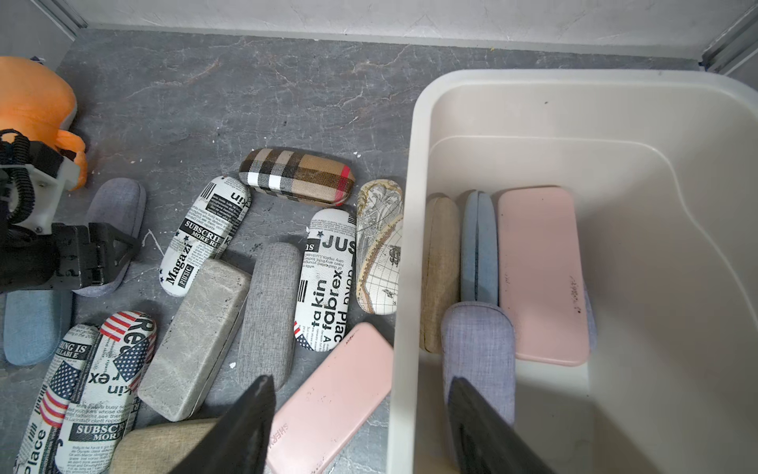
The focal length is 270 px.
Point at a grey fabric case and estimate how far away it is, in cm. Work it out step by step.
Location: (193, 349)
Endpoints: (169, 327), (225, 355)
Apparent size = sqrt((225 - 169)^2 + (355 - 327)^2) = 63 px
Real size ≈ 7.0 cm
Depth = focal length * real size / apparent size = 270 * 7.0 / 63 = 30.0 cm
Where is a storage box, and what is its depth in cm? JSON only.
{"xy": [643, 140], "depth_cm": 21.1}
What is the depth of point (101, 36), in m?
0.537
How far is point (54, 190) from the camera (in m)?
0.286
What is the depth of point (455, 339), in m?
0.224
